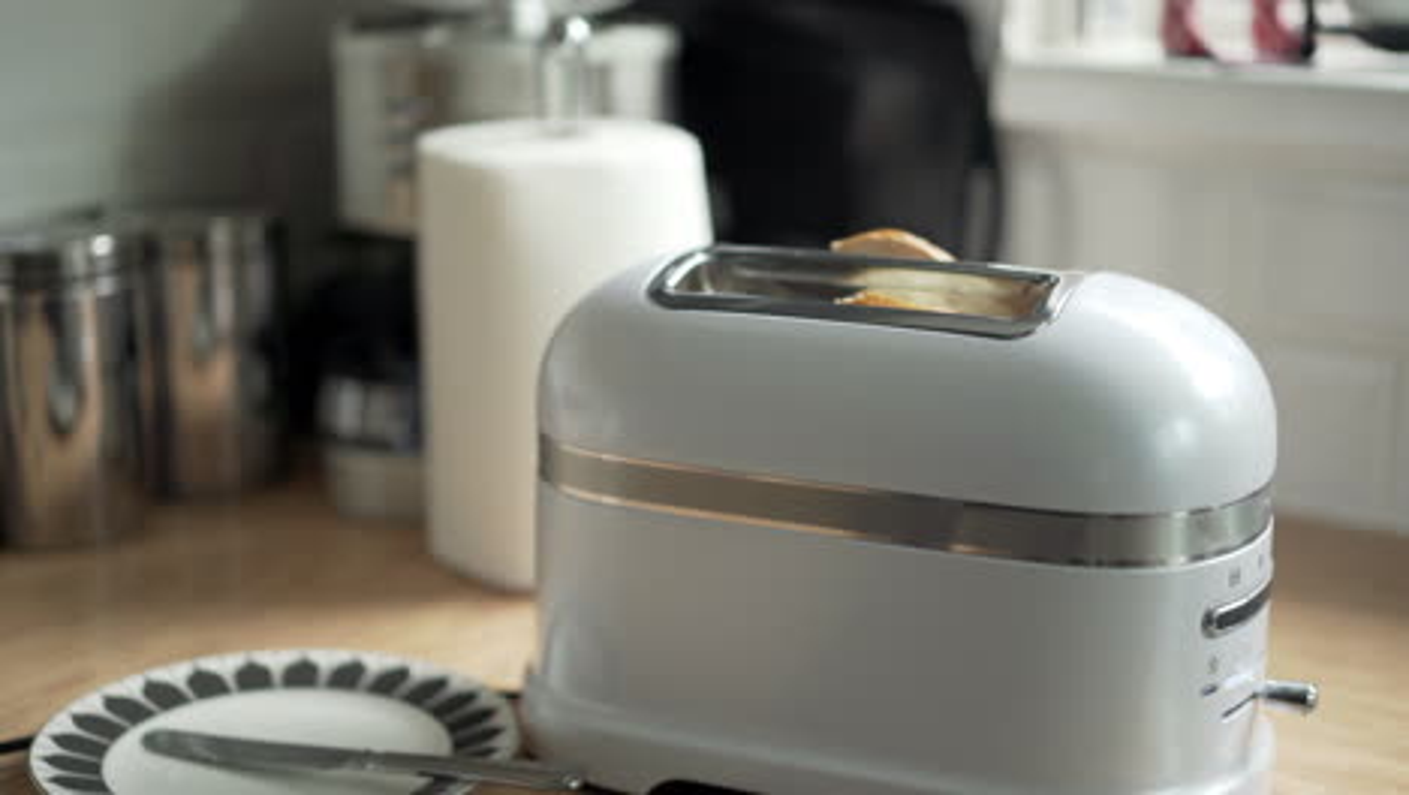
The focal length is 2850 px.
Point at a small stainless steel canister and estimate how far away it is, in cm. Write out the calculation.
Position in the image: (215, 350)
Opposite edges: (209, 212), (218, 495)
Size in pixels = √((218 − 209)² + (495 − 212)²) = 283 px
True size ≈ 15.7 cm
Distance = focal length × true size / size in pixels = 2850 × 15.7 / 283 = 158.1 cm
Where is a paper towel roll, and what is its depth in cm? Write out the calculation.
Position in the image: (522, 290)
Opposite edges: (438, 555), (588, 121)
Size in pixels = √((588 − 438)² + (555 − 121)²) = 459 px
True size ≈ 23.1 cm
Distance = focal length × true size / size in pixels = 2850 × 23.1 / 459 = 143.4 cm
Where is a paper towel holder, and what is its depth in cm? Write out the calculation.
Position in the image: (564, 73)
Opposite edges: (558, 134), (570, 16)
Size in pixels = √((570 − 558)² + (134 − 16)²) = 119 px
True size ≈ 6.2 cm
Distance = focal length × true size / size in pixels = 2850 × 6.2 / 119 = 148.5 cm
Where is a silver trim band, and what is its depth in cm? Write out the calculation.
Position in the image: (907, 516)
Opposite edges: (540, 474), (1250, 540)
Size in pixels = √((1250 − 540)² + (540 − 474)²) = 713 px
True size ≈ 28.7 cm
Distance = focal length × true size / size in pixels = 2850 × 28.7 / 713 = 114.7 cm
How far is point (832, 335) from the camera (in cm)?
116.4
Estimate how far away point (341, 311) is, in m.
1.627
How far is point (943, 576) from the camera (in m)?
1.142
